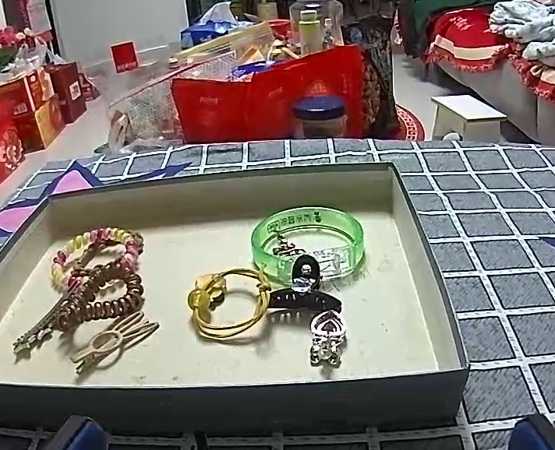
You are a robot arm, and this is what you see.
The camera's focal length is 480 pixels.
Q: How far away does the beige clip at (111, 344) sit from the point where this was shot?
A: about 0.262 metres
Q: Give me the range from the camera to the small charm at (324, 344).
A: about 0.242 metres
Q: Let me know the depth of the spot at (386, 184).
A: about 0.362 metres
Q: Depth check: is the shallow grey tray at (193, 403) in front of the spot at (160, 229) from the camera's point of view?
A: yes
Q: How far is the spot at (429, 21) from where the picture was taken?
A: about 2.346 metres
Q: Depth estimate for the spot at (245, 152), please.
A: about 0.490 metres
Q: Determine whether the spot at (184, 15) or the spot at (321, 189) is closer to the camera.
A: the spot at (321, 189)
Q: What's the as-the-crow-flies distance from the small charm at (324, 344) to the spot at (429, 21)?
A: about 2.536 metres
